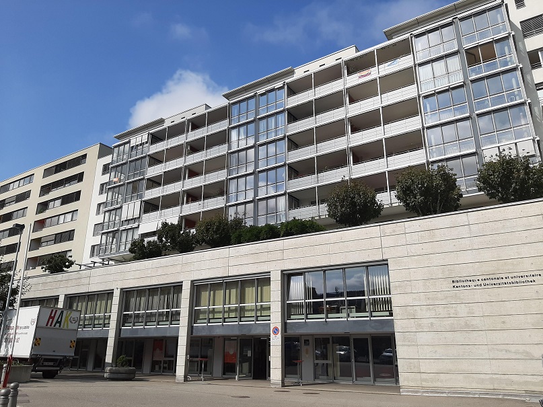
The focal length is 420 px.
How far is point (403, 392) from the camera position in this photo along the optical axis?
17062 mm

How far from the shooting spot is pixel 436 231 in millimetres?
18500

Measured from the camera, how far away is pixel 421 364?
1720 centimetres

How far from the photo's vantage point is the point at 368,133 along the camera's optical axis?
32.5 meters

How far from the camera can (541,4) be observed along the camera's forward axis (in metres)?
31.0

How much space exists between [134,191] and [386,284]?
3319cm

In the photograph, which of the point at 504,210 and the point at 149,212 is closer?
the point at 504,210

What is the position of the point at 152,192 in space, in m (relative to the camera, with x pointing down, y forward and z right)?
(-1.12, 43.34, -12.35)

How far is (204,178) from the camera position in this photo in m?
40.4

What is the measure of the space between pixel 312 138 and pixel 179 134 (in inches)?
659

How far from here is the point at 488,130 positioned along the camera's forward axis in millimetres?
27547

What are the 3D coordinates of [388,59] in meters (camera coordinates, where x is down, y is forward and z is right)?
(-12.00, 34.81, 9.75)

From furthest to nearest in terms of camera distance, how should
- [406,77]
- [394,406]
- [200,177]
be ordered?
[200,177] > [406,77] > [394,406]

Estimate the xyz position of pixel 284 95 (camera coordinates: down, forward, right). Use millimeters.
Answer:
(-9814, 38094, 1165)

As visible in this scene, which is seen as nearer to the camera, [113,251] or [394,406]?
[394,406]

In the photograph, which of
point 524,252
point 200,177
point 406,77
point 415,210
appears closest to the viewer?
point 524,252

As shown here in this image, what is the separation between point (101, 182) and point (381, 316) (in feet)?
141

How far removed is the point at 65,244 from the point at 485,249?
1926 inches

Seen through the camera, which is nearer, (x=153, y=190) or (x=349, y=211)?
(x=349, y=211)

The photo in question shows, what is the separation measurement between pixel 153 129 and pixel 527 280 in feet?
132

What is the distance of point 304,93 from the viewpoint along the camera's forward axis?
37.0 metres

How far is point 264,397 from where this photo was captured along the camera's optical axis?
49.9 ft

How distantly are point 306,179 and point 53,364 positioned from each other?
21.5 meters
